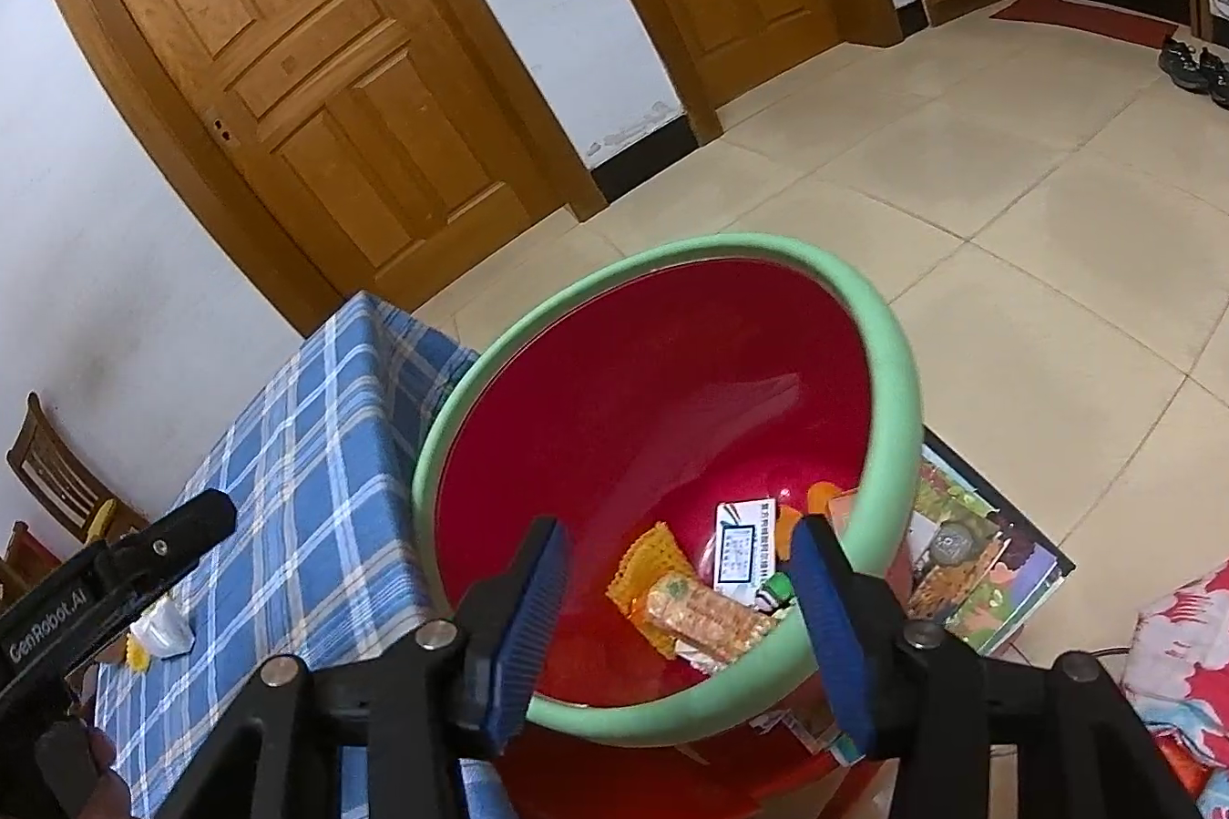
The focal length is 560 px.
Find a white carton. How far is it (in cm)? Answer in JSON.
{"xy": [738, 557], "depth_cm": 41.8}
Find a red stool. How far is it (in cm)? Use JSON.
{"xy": [637, 801], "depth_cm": 21.4}
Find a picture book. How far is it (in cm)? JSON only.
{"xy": [975, 557], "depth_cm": 36.0}
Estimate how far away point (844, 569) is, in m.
0.096
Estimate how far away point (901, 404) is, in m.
0.170
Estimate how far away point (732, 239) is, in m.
0.269
